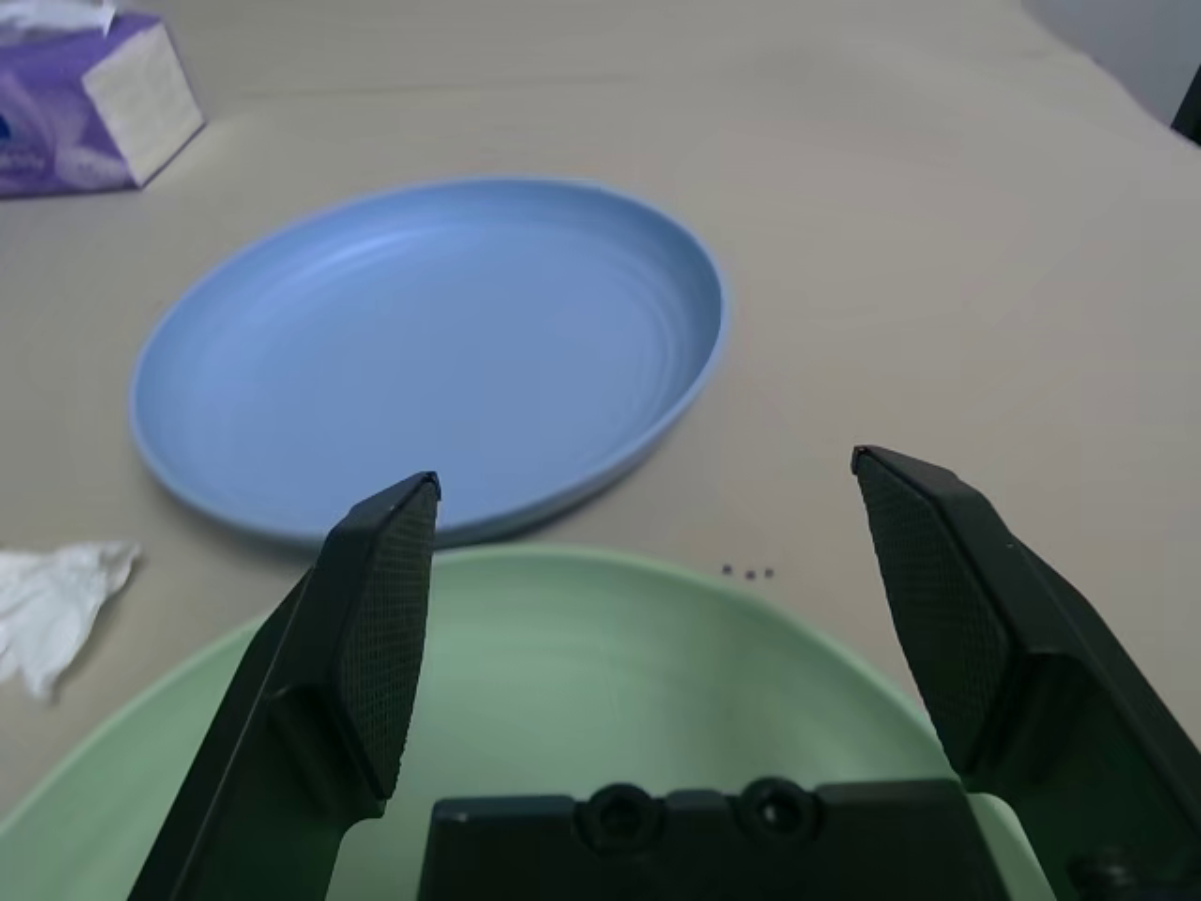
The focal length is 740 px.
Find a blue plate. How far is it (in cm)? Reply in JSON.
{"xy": [507, 336], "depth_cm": 26.9}
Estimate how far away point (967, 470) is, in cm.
21.6
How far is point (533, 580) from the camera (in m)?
0.192
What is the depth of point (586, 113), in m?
0.438
